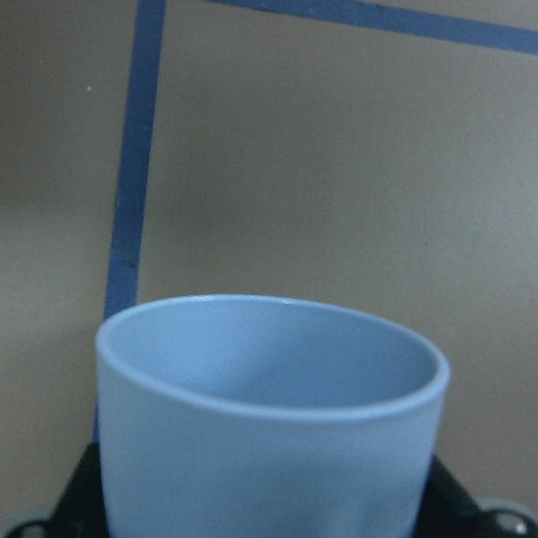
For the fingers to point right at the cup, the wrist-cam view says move up.
